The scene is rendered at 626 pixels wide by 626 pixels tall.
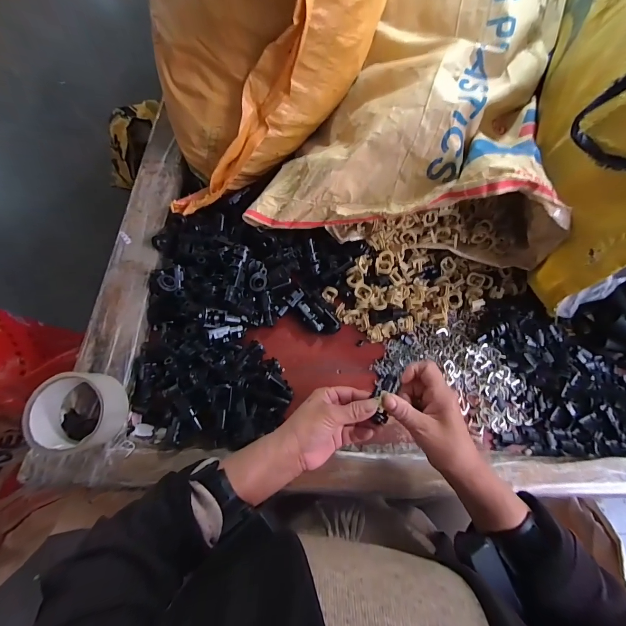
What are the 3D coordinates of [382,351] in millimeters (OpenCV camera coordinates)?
(103, 57, 480)

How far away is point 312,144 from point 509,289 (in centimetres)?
40.8

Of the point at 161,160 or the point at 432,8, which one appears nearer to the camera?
the point at 432,8

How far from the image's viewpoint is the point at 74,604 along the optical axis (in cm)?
22.4

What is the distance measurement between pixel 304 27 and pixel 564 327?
53.4 cm

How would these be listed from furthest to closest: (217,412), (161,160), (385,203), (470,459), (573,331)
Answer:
(161,160)
(573,331)
(385,203)
(217,412)
(470,459)

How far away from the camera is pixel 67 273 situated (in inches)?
64.88

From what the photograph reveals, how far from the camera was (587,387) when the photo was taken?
45.5 centimetres

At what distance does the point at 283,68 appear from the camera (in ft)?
1.332

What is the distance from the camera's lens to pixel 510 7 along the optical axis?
1.399ft

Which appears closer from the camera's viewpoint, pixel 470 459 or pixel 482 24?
pixel 470 459

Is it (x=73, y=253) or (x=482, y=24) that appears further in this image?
(x=73, y=253)

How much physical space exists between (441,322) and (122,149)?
4.854 feet

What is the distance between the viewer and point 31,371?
62.7cm

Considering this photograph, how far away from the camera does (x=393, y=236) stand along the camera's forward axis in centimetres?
49.7

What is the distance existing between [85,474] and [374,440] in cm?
35.4

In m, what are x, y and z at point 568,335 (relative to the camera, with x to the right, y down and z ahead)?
(0.388, 0.033, 0.490)

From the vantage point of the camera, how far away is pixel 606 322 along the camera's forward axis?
0.463m

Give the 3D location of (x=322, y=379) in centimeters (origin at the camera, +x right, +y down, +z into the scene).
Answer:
(1.4, 9.4, 45.7)

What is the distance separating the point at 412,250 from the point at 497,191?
0.561ft

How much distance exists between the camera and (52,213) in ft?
5.340

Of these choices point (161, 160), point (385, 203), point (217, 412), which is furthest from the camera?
point (161, 160)
